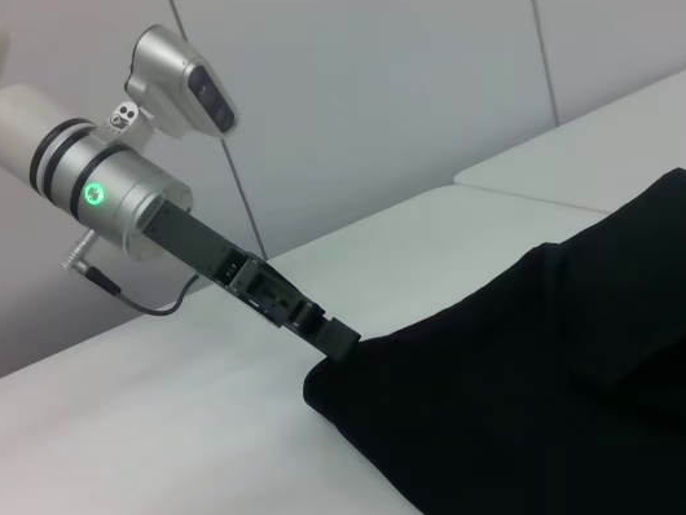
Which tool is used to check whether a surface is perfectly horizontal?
A spirit level is used to check whether a surface is horizontal.
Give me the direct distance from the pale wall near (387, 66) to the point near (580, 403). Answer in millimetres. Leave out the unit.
541
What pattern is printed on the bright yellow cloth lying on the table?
The cloth is black rather than yellow, and no pattern can be seen on it.
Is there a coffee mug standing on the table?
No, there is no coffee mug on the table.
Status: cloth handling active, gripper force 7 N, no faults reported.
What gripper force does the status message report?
The reported gripper force is 7 N.
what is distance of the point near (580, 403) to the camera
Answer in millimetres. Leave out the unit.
418
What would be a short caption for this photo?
Robot arm gripping dark fabric
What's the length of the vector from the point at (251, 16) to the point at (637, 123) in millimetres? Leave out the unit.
435
